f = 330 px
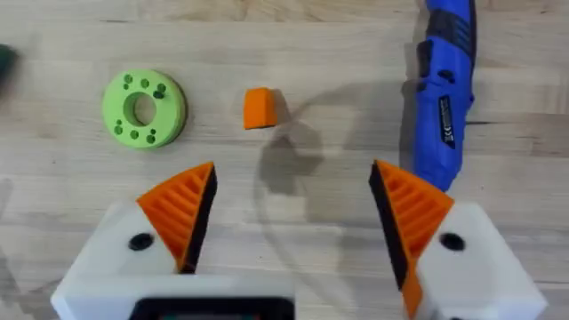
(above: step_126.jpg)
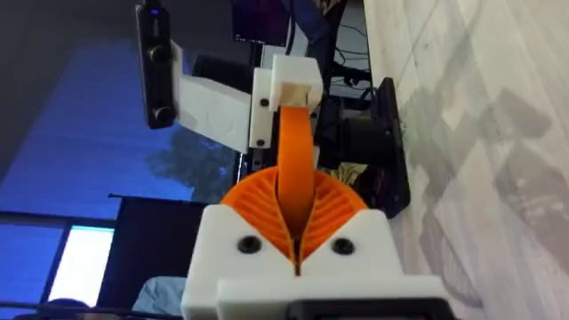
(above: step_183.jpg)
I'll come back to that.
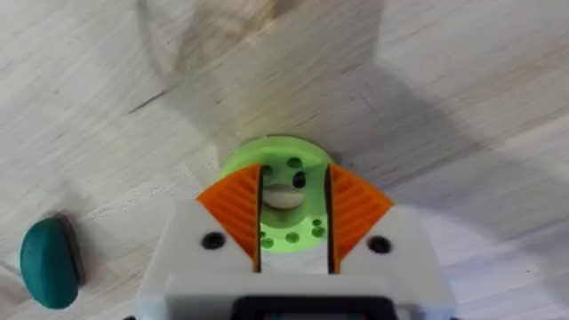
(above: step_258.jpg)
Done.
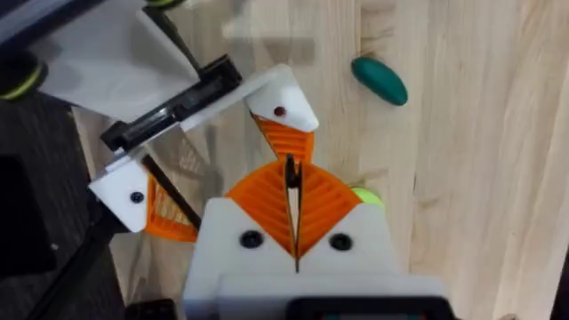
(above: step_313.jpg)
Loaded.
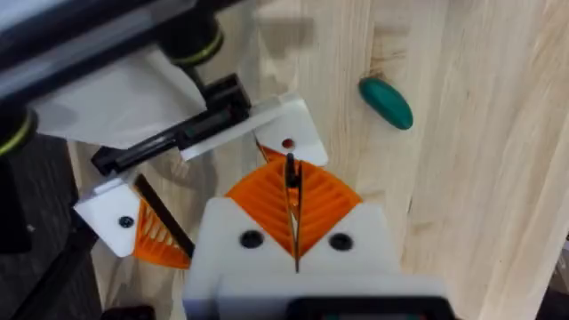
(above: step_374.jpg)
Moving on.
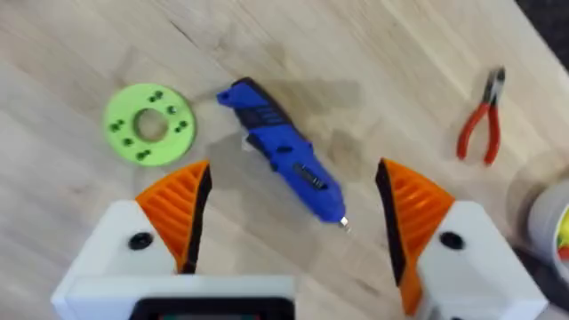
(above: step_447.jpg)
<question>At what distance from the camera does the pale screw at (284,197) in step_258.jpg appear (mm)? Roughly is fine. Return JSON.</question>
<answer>{"value_mm": 236}</answer>
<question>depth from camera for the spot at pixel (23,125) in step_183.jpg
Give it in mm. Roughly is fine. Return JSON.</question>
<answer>{"value_mm": 2465}</answer>
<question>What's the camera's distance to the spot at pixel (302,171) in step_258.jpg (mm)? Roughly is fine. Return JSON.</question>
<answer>{"value_mm": 209}</answer>
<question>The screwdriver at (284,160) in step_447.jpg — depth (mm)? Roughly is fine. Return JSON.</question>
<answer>{"value_mm": 361}</answer>
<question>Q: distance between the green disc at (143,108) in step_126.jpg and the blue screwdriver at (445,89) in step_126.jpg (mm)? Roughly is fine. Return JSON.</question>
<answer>{"value_mm": 324}</answer>
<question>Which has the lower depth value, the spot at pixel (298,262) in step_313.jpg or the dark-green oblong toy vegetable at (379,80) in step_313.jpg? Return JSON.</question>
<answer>{"value": "spot at pixel (298,262) in step_313.jpg"}</answer>
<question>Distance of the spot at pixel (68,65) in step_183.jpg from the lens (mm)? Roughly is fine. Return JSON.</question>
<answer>{"value_mm": 2684}</answer>
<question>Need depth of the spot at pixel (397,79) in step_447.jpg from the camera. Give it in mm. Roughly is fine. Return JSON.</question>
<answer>{"value_mm": 413}</answer>
